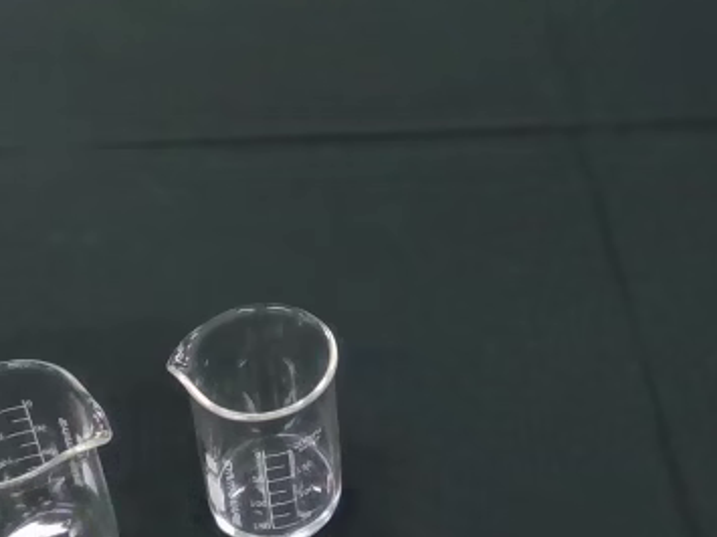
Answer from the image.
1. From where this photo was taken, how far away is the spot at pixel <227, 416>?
About 516 millimetres from the camera.
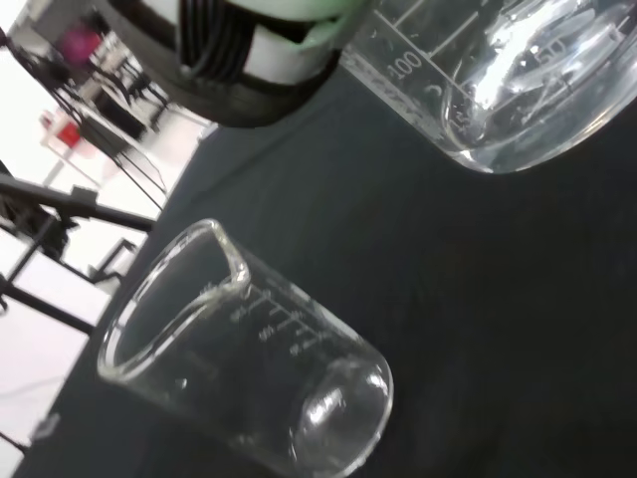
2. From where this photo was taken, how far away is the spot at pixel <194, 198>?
About 634 millimetres from the camera.
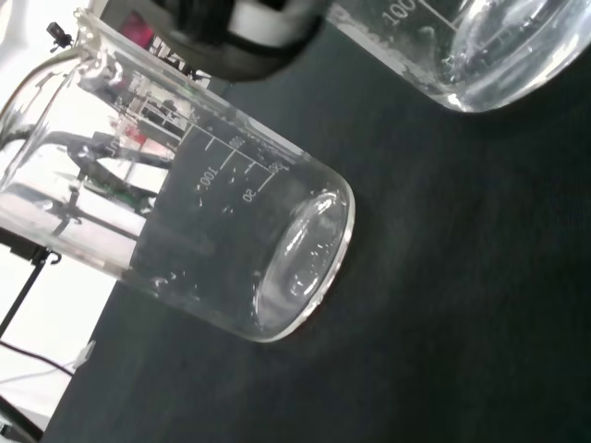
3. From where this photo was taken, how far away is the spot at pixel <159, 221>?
About 159 millimetres from the camera.
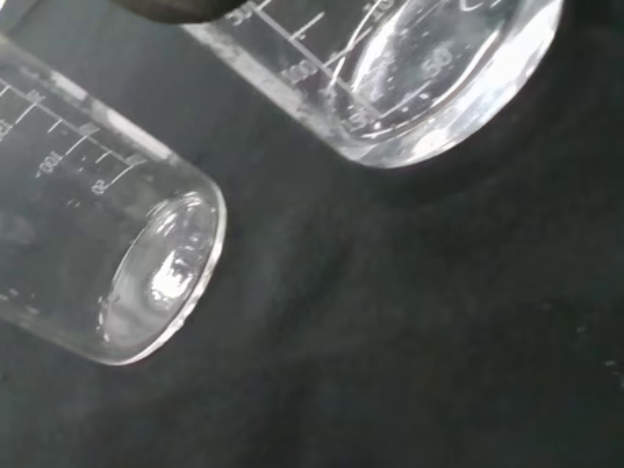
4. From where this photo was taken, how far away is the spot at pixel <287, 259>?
About 202 millimetres from the camera.
